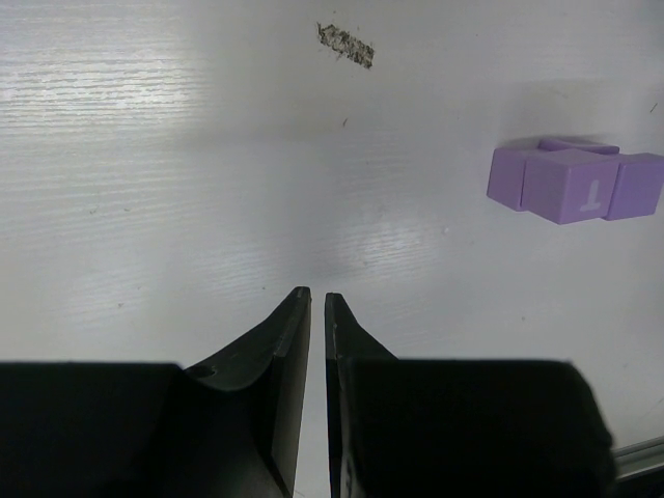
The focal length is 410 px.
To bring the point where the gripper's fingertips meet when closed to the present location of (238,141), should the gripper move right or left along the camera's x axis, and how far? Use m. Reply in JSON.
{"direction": "left", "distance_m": 0.041}

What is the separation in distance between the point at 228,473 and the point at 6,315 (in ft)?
0.704

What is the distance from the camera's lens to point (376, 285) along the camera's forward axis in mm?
260

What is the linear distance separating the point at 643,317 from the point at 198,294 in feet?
1.179

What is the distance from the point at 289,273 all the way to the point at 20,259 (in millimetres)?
137

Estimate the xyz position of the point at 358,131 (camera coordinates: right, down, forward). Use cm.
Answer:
(1.4, -6.5, 21.7)

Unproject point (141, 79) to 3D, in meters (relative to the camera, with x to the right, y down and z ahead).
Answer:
(-0.086, -0.078, 0.182)

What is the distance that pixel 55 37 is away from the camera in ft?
0.552

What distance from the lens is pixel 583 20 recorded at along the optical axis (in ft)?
0.727

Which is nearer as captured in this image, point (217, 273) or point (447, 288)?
point (217, 273)

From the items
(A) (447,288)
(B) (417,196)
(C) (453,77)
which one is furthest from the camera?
(A) (447,288)

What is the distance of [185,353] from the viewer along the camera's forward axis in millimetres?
246

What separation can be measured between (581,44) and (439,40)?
8.8 cm

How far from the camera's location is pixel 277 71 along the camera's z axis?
195 millimetres

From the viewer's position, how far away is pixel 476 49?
0.701 feet

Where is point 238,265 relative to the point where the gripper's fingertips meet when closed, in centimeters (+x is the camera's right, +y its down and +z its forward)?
(-4.7, -1.0, 8.1)

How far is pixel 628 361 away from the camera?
0.362m

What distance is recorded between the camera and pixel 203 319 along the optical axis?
0.239m

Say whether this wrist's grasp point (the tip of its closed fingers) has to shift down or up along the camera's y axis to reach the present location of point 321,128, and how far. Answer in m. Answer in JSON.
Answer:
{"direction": "up", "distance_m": 0.081}

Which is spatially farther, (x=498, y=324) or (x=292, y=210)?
(x=498, y=324)

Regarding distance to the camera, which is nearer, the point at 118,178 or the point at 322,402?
the point at 118,178

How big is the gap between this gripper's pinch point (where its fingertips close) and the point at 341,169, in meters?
0.097

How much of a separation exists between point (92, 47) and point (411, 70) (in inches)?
5.84

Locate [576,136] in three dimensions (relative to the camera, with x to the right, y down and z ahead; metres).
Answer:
(0.152, -0.072, 0.251)

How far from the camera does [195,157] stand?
0.201m

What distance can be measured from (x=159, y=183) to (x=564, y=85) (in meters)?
0.233

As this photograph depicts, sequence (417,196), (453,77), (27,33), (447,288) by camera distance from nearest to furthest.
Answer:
(27,33) < (453,77) < (417,196) < (447,288)
